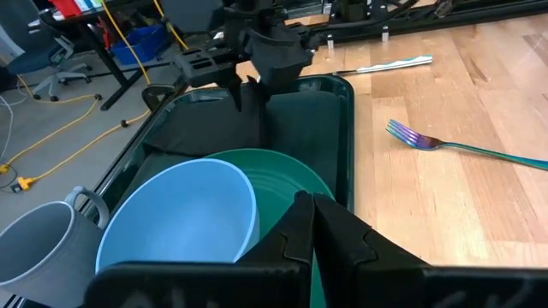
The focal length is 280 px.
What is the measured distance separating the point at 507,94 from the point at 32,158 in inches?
125.11

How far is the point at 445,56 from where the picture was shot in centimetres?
46.4

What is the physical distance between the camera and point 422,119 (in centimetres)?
37.7

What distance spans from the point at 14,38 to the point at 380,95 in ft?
14.984

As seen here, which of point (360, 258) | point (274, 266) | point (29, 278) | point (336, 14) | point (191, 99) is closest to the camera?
point (274, 266)

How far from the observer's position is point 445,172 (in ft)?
1.023

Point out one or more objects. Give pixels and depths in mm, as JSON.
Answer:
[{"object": "dark napkin", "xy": [300, 128], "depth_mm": 422}]

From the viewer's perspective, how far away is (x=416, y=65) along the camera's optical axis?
1.527ft

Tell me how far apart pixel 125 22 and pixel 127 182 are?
364.1cm

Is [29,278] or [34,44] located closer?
[29,278]

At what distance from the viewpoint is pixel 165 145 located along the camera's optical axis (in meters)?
0.473

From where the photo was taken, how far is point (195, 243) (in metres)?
0.303

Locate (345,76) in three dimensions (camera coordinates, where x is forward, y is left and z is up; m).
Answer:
(0.494, -0.123, 0.144)

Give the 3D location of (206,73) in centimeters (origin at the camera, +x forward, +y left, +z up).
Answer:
(30.4, 7.7, 9.2)

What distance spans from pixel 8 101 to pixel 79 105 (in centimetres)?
146.9

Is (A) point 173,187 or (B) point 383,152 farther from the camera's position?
(B) point 383,152

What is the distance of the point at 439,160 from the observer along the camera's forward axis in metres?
0.324

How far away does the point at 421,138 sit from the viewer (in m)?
0.350
